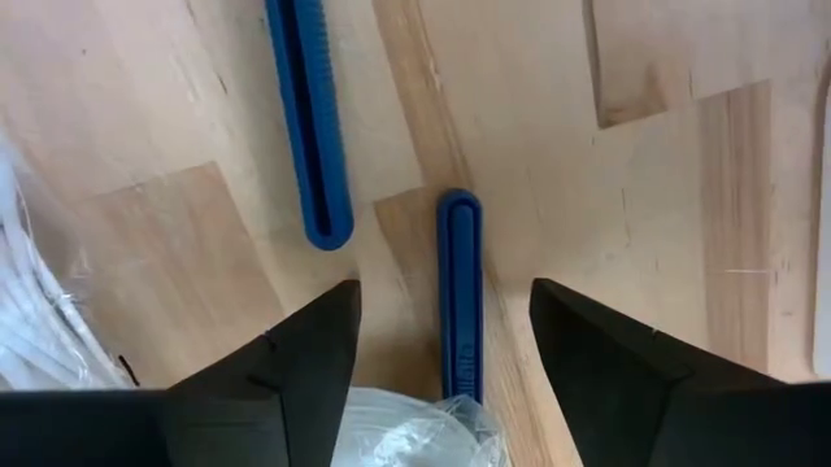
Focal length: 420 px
How far must the end effector travel sideways and vertically to aim directly at the white packet at <404, 435> (inches)? Answer: Needs 0.5 in to the left and 1.2 in down to point at the white packet at <404, 435>.
